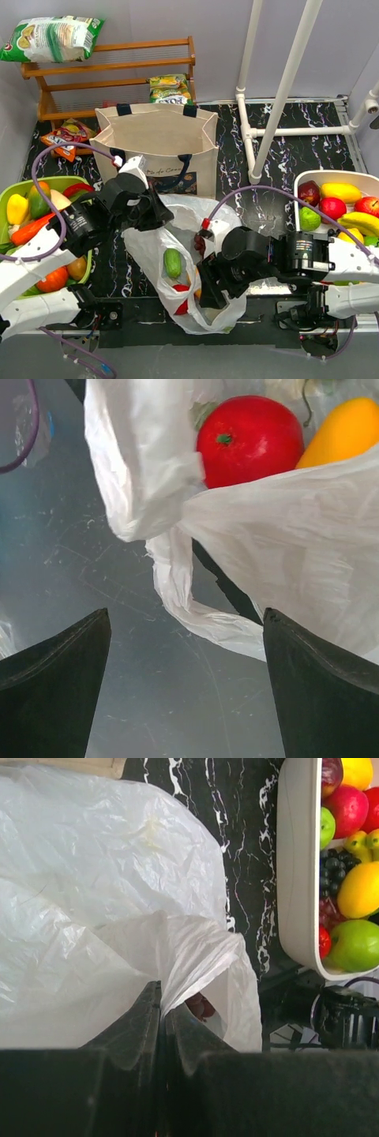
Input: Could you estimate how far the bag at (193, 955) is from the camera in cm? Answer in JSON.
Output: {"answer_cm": 12.8}
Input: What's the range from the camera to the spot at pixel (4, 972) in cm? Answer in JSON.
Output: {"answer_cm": 19.3}
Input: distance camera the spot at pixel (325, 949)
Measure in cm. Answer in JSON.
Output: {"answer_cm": 51.6}
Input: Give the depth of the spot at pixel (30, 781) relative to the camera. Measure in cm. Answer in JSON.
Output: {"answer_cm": 22.4}
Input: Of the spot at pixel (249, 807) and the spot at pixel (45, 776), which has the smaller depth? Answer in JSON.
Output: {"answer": "spot at pixel (45, 776)"}
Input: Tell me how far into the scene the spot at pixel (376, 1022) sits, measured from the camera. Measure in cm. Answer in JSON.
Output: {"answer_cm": 43.8}
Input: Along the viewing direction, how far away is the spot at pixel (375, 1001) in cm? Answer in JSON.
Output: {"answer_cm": 46.1}
